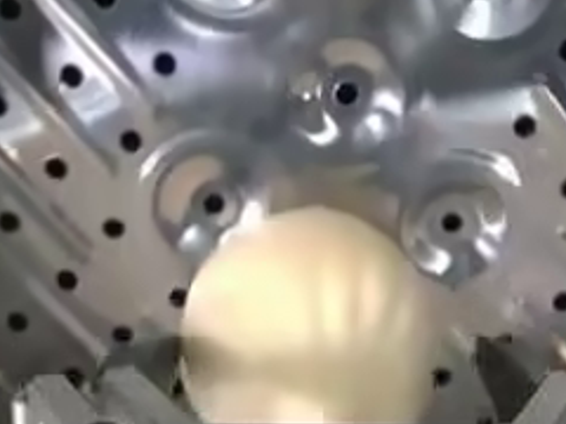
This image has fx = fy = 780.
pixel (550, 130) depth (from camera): 227 millimetres
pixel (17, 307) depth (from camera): 250 millimetres
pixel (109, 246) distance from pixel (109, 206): 14 millimetres
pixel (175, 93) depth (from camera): 228 millimetres
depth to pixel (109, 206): 241 millimetres
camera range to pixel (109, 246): 246 millimetres
